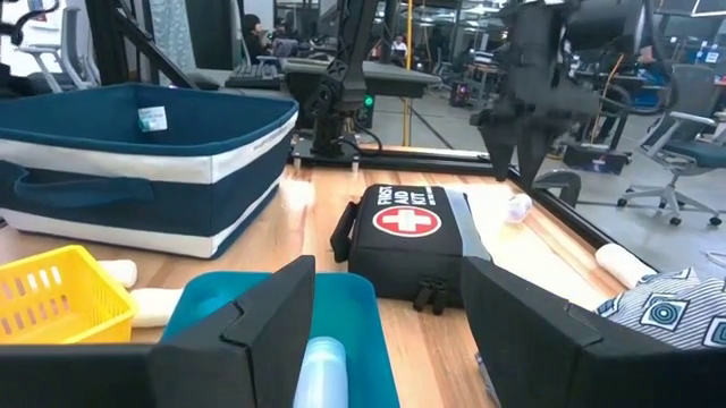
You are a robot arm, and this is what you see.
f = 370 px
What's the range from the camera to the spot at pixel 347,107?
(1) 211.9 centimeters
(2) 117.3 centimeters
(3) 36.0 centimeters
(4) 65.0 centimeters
(4) 65.0 centimeters

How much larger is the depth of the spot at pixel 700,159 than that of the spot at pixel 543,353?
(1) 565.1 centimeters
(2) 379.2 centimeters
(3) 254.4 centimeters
(3) 254.4 centimeters

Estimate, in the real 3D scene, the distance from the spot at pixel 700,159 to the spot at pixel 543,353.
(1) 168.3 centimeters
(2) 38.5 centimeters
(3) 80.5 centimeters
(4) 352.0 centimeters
(4) 352.0 centimeters

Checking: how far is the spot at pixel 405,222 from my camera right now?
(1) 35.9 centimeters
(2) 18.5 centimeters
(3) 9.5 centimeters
(1) 35.9 centimeters

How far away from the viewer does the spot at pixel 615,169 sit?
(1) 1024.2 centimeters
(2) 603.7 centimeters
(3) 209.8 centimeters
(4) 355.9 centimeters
(4) 355.9 centimeters

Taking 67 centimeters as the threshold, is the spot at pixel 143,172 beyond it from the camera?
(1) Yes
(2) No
(2) No

